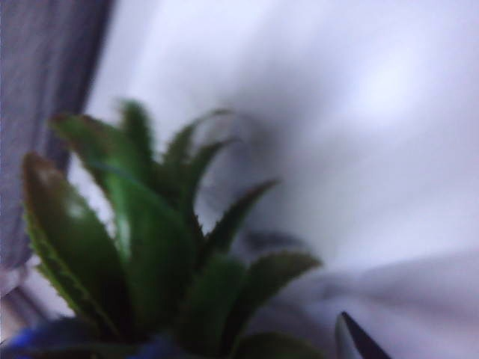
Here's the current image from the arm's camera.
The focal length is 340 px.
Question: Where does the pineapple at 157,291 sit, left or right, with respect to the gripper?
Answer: left

